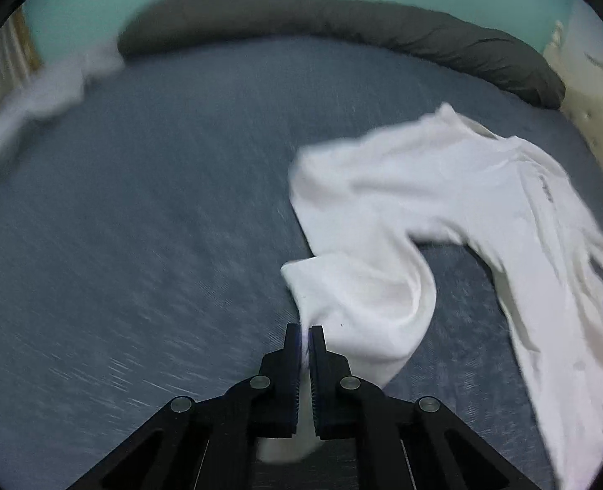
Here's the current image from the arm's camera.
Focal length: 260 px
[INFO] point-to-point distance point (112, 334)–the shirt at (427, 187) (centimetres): 32.0
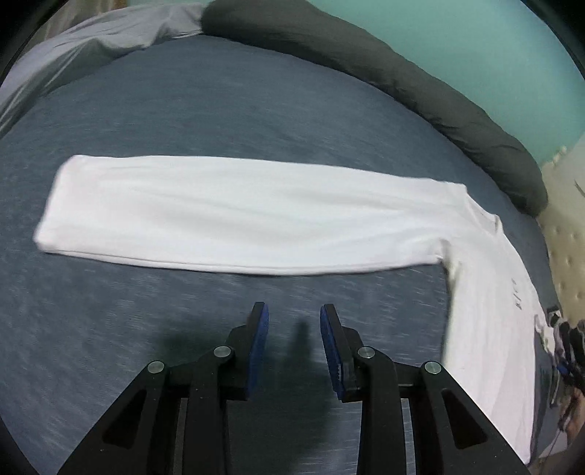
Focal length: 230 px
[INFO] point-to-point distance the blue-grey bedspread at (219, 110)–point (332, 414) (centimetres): 39.7
